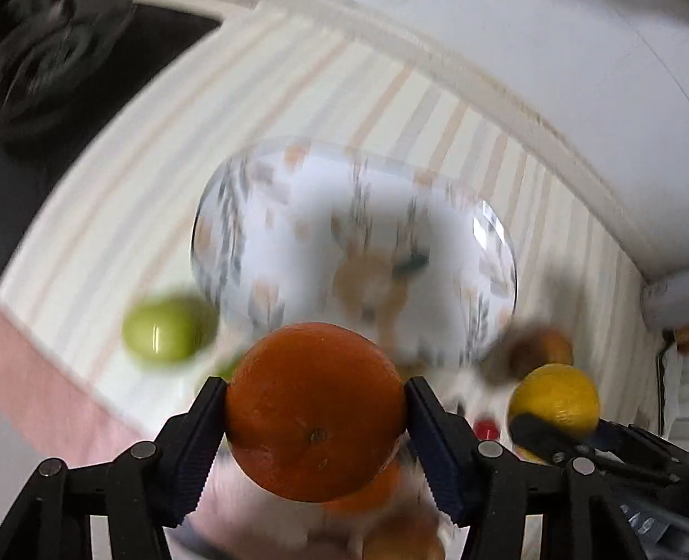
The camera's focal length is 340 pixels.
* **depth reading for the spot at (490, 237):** 12 in
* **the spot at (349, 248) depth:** 11 in
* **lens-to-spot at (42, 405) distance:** 7 in
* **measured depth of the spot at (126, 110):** 10 in
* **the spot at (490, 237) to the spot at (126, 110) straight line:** 15 in
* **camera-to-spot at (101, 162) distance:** 10 in
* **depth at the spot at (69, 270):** 9 in
